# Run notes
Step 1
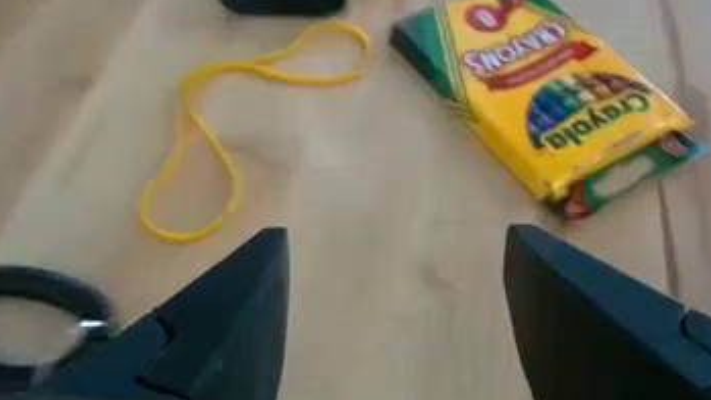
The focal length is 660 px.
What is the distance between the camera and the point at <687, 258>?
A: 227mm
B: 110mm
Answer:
A
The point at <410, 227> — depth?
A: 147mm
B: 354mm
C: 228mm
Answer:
C
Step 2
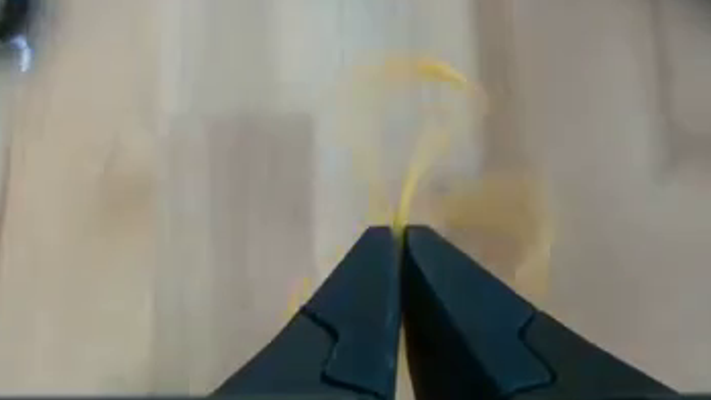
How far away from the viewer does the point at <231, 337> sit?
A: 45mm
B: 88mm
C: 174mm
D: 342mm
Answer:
C
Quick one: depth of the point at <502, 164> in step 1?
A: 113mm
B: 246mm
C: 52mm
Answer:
B
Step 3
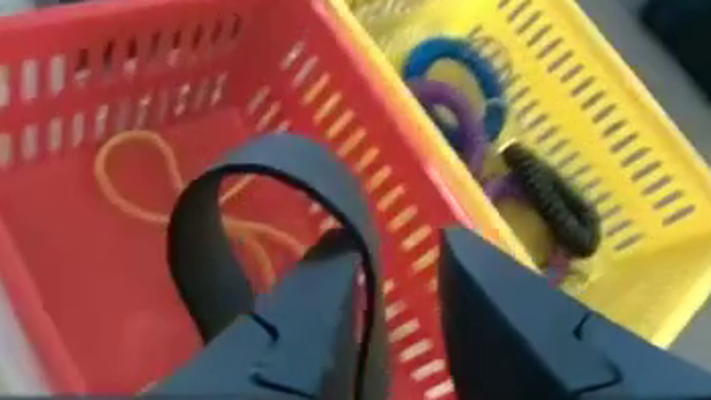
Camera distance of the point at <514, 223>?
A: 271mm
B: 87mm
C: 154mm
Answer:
A
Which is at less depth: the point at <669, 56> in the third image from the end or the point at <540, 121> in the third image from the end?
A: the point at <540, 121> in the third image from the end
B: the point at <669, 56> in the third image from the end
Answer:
A
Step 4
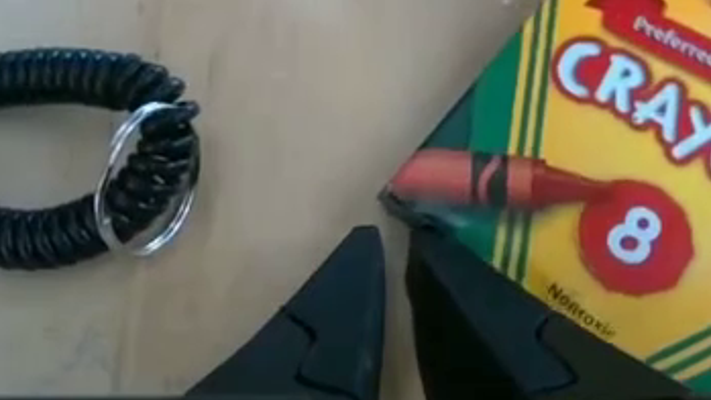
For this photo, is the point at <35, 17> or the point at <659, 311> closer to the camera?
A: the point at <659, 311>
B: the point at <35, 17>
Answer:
A
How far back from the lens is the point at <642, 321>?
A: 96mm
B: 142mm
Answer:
A
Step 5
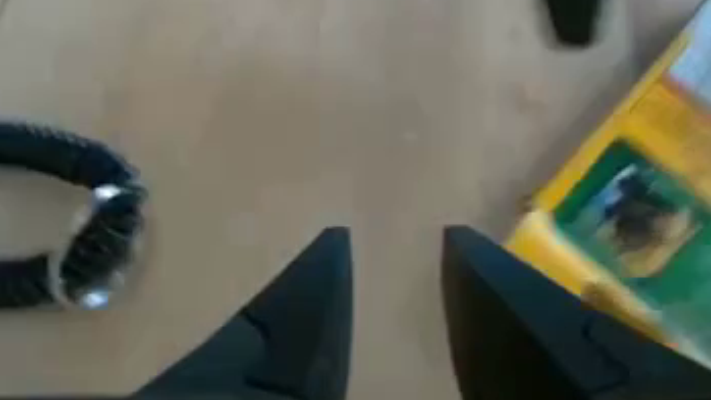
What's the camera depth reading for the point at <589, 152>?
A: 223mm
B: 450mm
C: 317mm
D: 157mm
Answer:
D
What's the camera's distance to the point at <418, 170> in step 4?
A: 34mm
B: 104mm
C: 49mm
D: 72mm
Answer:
B
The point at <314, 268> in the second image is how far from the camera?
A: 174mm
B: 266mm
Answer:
A
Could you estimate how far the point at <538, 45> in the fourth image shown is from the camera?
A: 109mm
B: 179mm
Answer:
A
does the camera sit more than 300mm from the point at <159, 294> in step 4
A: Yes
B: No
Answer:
B
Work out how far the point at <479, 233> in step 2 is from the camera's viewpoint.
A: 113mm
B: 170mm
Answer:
B
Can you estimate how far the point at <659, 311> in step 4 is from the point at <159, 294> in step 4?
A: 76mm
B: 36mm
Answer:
A
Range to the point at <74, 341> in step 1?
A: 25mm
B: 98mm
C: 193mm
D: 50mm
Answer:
C
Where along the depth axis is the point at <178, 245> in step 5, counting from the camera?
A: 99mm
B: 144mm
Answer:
B
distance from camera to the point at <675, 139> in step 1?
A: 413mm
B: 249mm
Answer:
B
